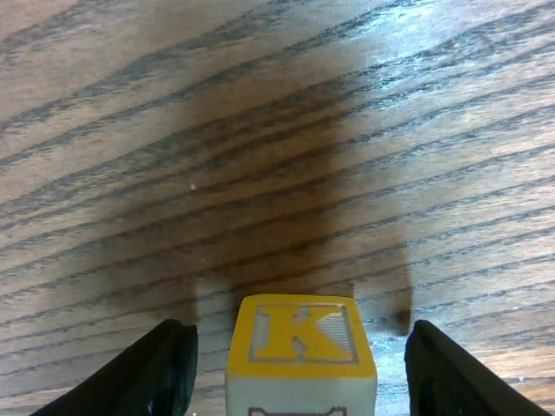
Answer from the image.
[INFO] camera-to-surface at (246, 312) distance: 0.090 m
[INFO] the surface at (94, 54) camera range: 0.084 m
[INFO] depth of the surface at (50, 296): 0.103 m
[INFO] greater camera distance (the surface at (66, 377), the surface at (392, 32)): The surface at (66, 377)
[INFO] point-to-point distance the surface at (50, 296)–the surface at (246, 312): 0.056 m
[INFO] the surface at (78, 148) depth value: 0.091 m
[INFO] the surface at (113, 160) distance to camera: 0.091 m
